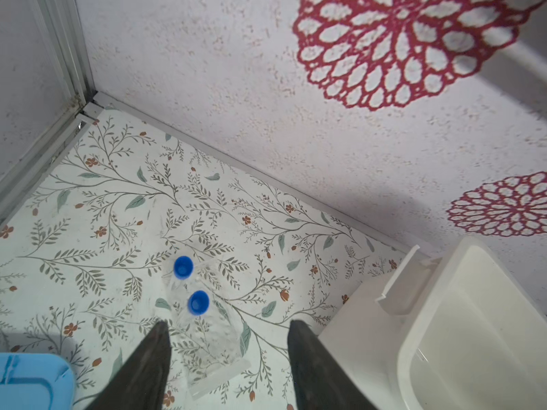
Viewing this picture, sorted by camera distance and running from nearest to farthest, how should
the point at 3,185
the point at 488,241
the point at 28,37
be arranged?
the point at 28,37
the point at 3,185
the point at 488,241

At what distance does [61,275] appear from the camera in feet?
0.805

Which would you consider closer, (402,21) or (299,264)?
(402,21)

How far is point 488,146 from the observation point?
0.364 meters

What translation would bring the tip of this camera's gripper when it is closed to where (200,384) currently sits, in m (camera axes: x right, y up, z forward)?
(-0.074, -0.161, 0.185)

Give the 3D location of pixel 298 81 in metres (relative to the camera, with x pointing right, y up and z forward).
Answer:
(0.031, 0.158, 0.321)

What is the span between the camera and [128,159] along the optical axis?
33.8 cm

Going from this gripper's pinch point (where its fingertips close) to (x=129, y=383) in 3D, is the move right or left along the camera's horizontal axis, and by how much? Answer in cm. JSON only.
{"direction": "left", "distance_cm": 2.1}

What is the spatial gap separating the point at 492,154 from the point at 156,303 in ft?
1.619

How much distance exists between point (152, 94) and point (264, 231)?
295mm

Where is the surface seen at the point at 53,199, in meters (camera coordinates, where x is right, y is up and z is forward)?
(-0.303, 0.007, 0.269)

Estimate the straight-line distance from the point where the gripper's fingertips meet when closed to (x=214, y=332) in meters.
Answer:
0.250

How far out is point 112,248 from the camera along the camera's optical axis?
0.283 metres

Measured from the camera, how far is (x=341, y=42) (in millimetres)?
280

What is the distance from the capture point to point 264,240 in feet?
1.298

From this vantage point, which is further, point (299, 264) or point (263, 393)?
point (299, 264)

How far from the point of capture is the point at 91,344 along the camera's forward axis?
23.8 centimetres

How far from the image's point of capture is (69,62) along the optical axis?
30.5cm

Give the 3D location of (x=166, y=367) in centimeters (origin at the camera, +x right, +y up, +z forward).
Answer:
(-4.0, -5.7, 8.1)

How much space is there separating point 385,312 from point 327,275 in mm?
138

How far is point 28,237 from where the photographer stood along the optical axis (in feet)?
0.793

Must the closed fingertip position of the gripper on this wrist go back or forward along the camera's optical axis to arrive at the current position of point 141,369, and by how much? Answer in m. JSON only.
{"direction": "back", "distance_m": 0.031}

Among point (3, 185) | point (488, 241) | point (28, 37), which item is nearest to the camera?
point (28, 37)

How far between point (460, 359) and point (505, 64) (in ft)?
1.254

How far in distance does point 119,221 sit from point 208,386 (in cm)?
23.8

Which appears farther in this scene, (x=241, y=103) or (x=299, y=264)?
(x=299, y=264)

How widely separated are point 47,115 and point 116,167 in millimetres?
160
